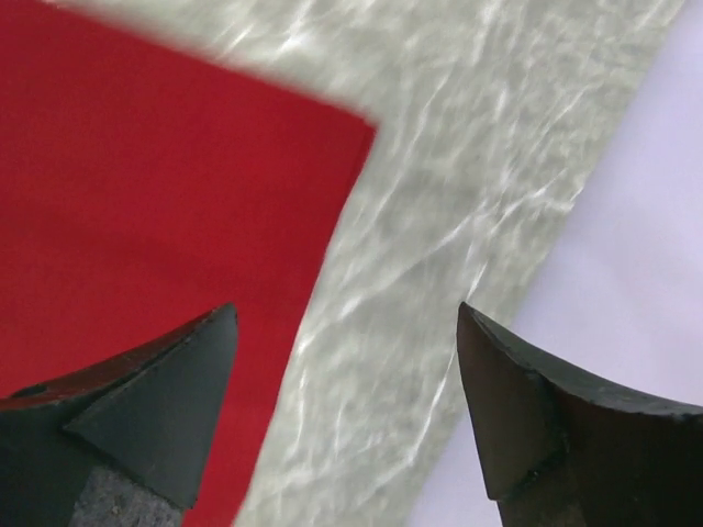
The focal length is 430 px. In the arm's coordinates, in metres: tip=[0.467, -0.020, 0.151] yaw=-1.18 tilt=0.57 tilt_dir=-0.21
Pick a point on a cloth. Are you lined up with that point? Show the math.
Cloth: pixel (613, 304)
Going straight down, the gripper lands at: (277, 208)
Error right in the image ≈ 0.241 m
Error up in the image ≈ -0.085 m
Image right, in the arm's axes = (cos(yaw), sin(yaw)) = (cos(-1.18), sin(-1.18)) = (0.381, -0.925)
Image up, in the arm's axes = (-sin(yaw), cos(yaw)) = (0.925, 0.381)
Move = error right × image right + error up × image up = 0.241 × (0.381, -0.925) + (-0.085) × (0.925, 0.381) = (0.013, -0.255) m
New position = tip + move = (0.467, -0.020) + (0.013, -0.255) = (0.480, -0.275) m
Distance to move = √(0.013² + (-0.255)²) = 0.255 m
Lined up (within 0.02 m)? 0.255 ≥ 0.02, so no
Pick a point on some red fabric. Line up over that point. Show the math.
Red fabric: pixel (174, 186)
Going straight down, the gripper lands at: (277, 208)
Error right in the image ≈ -0.057 m
Error up in the image ≈ 0.019 m
Image right, in the arm's axes = (cos(yaw), sin(yaw)) = (cos(-1.18), sin(-1.18)) = (0.381, -0.925)
Image up, in the arm's axes = (-sin(yaw), cos(yaw)) = (0.925, 0.381)
Move = error right × image right + error up × image up = -0.057 × (0.381, -0.925) + 0.019 × (0.925, 0.381) = (-0.004, 0.060) m
New position = tip + move = (0.467, -0.020) + (-0.004, 0.060) = (0.463, 0.040) m
Distance to move = √((-0.004)² + 0.060²) = 0.060 m
Lined up already (within 0.02 m)? 0.060 ≥ 0.02, so no
